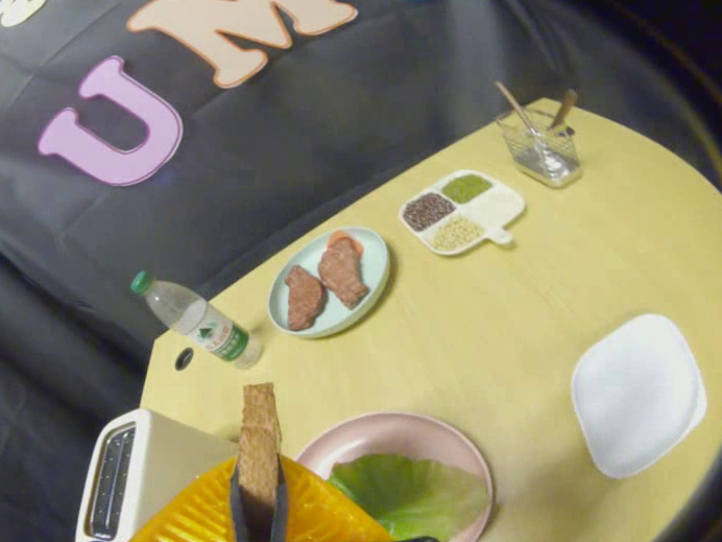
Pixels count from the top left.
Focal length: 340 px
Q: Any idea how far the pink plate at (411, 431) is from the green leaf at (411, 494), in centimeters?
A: Roughly 6.7 centimeters
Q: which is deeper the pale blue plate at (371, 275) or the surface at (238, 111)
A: The surface at (238, 111)
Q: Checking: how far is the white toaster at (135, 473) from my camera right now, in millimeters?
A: Roughly 188 millimeters
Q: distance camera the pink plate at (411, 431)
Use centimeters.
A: Roughly 28.1 centimeters
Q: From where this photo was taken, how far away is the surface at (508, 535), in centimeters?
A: Roughly 17.8 centimeters
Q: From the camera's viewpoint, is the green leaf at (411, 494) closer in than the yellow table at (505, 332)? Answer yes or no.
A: Yes
